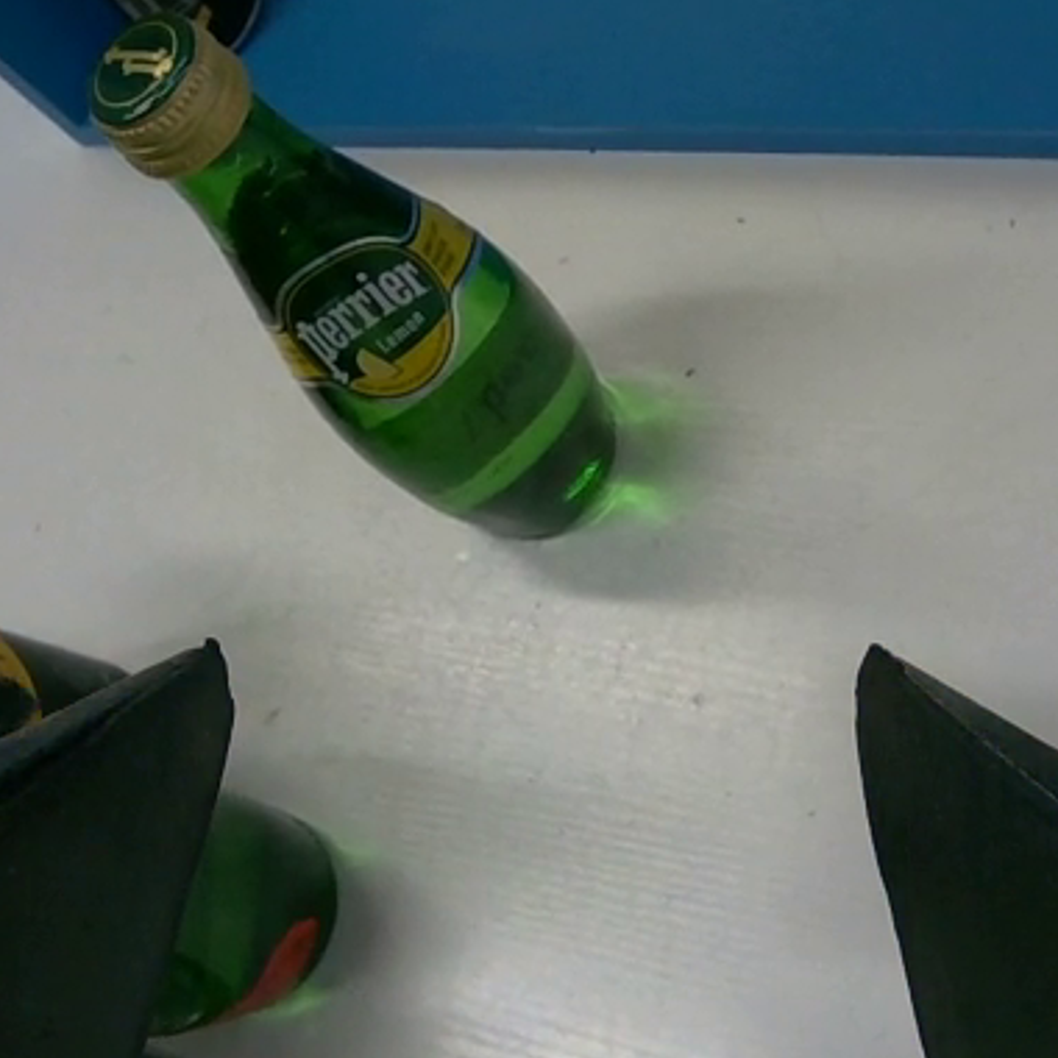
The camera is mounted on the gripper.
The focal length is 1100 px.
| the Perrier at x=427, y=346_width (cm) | 4.7 |
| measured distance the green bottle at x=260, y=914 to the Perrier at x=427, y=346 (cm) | 17.0 |
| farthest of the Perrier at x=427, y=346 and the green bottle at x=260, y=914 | green bottle |
